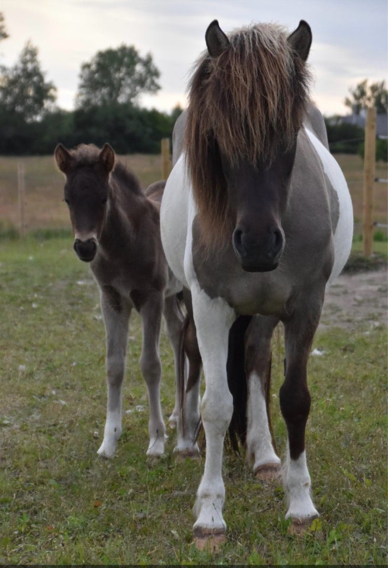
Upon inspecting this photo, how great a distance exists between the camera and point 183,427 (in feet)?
14.8

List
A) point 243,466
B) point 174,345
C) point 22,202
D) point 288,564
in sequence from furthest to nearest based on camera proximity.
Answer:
point 22,202, point 174,345, point 243,466, point 288,564

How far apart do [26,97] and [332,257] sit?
130 feet

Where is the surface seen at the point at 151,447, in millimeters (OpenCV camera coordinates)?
(-276, 1048, 4500)

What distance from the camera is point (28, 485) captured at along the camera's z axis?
3.92 m

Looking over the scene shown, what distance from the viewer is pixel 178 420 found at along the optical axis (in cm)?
455

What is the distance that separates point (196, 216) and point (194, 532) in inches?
58.7

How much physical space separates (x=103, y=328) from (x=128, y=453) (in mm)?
3552

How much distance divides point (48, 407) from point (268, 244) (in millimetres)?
3071

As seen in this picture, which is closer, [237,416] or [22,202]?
[237,416]

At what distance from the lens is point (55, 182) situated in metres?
21.8

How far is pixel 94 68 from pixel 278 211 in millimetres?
47878

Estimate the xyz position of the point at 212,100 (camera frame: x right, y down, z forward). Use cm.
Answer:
(7, -76, 290)

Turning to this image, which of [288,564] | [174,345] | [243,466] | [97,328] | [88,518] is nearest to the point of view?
[288,564]

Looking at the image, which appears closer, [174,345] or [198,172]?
[198,172]

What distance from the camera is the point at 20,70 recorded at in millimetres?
40219

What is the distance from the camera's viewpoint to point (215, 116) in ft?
9.43

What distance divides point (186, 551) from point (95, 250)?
198 centimetres

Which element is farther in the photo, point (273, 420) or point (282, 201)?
point (273, 420)

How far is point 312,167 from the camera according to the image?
344 centimetres

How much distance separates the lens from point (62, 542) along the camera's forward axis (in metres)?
3.23

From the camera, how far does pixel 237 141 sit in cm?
281

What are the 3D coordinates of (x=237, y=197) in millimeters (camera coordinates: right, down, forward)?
(179, -355, 2885)
